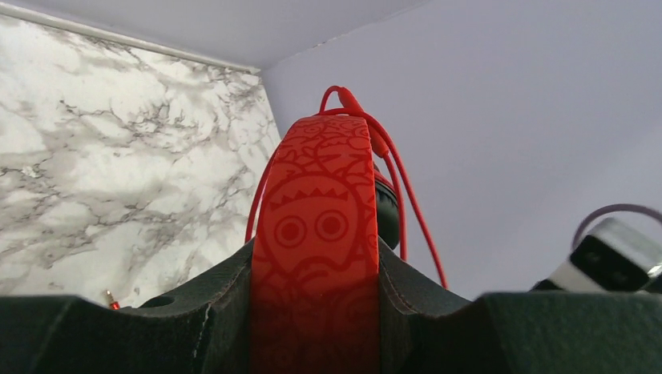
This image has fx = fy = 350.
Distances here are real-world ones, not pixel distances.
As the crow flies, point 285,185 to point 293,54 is 72.7 centimetres.
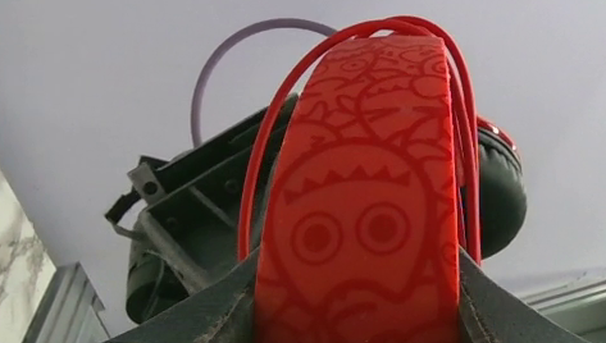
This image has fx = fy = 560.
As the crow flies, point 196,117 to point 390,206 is 66.1 centimetres.
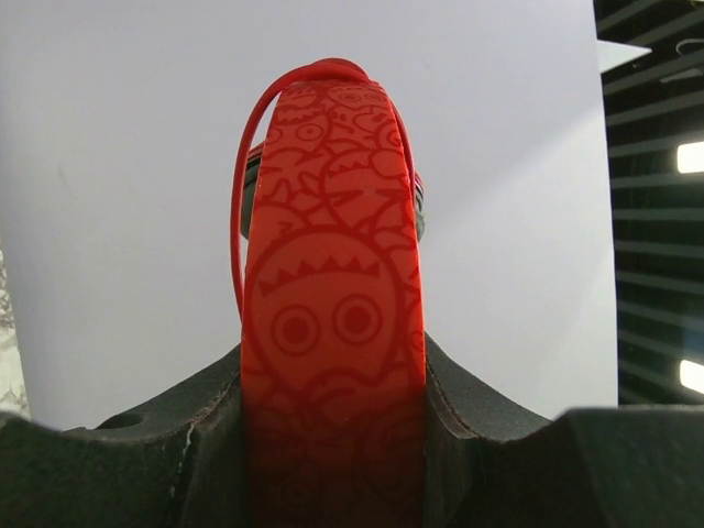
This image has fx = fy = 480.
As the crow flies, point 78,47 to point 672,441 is 81.5 centimetres.
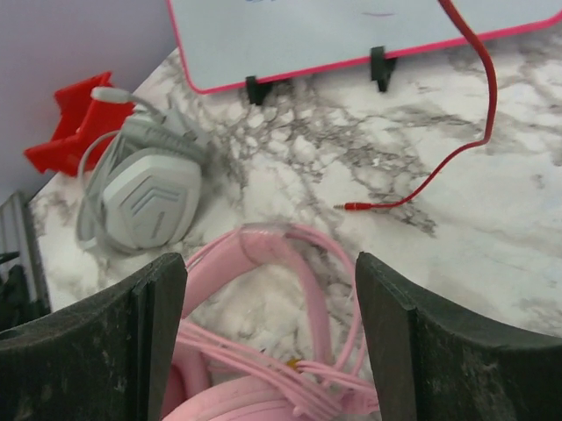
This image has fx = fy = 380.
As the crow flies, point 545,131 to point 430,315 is 28.2 centimetres.
